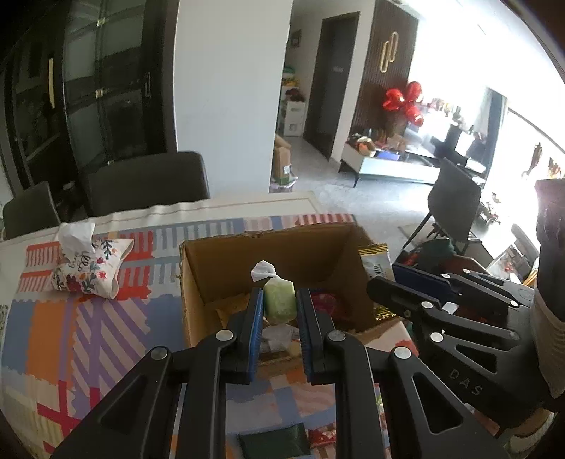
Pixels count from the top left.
* **the spot at pixel x=156, y=355 camera distance:** 2.5 inches.
* **camera-to-spot at pixel x=292, y=314 distance:** 4.5 inches.
* **camera range to the spot at pixel x=207, y=348:** 2.7 inches.
* **the spot at pixel x=373, y=171 distance to camera:** 82.0 inches.
* **lens-to-spot at pixel x=371, y=192 distance:** 85.4 inches.
* **lens-to-spot at pixel x=162, y=339 distance:** 10.9 inches.
* **distance camera to the spot at pixel x=333, y=352:** 2.9 inches.
* **Distance (the spot at pixel x=162, y=339, the spot at pixel x=292, y=314):** 10.7 inches.
